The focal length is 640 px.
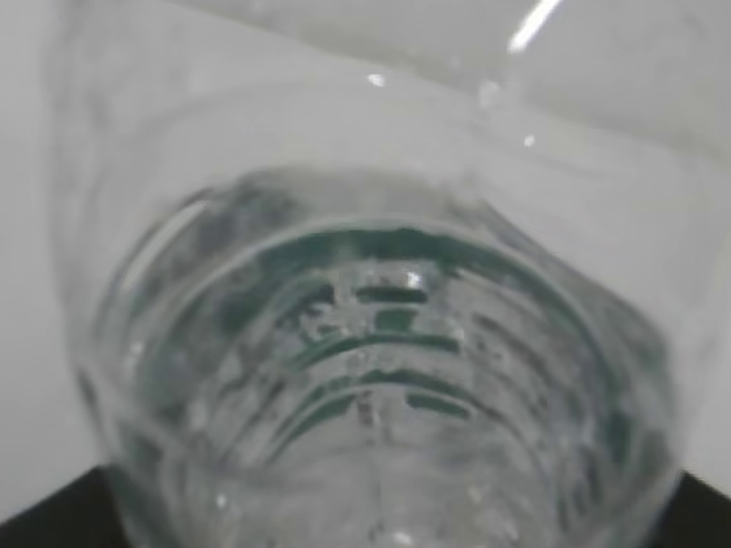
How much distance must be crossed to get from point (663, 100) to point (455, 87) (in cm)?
11.5

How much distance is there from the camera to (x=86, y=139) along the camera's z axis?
0.925ft

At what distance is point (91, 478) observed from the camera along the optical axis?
0.081 meters

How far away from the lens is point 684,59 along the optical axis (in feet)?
1.102

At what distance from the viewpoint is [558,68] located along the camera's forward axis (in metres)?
0.354

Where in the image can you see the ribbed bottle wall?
[382,353]

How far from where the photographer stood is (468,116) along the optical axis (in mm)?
338

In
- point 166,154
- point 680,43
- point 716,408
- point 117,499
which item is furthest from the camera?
point 680,43

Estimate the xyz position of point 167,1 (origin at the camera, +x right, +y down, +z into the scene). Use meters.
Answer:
(-0.117, -0.161, 0.378)

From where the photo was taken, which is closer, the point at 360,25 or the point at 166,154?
the point at 166,154

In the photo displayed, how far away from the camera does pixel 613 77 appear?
350 millimetres

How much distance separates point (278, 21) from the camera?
14.69 inches

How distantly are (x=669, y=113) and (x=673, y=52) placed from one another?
0.108ft

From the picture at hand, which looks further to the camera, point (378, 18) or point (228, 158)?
point (378, 18)

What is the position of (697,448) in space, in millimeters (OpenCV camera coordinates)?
(101, 53, 195)

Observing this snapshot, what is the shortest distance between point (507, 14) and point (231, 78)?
0.504 feet

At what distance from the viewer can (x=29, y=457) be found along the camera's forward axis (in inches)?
6.81

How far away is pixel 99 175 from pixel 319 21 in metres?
0.170
